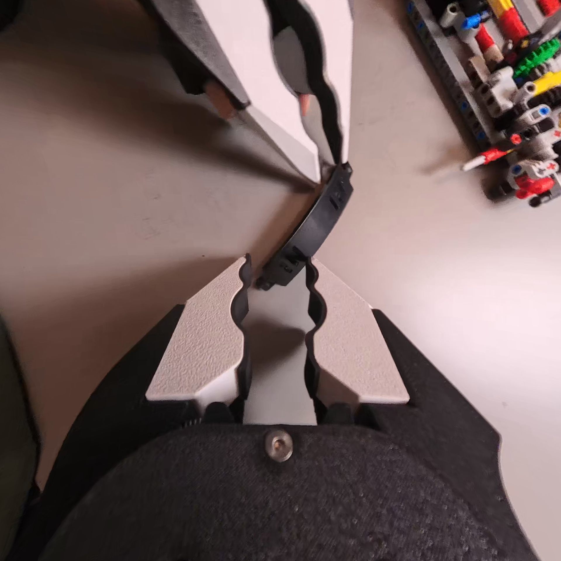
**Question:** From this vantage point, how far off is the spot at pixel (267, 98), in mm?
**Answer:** 109

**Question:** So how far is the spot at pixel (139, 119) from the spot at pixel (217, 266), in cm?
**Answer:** 11.7

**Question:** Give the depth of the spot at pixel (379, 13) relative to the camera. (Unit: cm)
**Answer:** 17.4

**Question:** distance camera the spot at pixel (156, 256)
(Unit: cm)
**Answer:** 16.0

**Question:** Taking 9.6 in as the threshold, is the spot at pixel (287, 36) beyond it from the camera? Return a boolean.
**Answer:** False

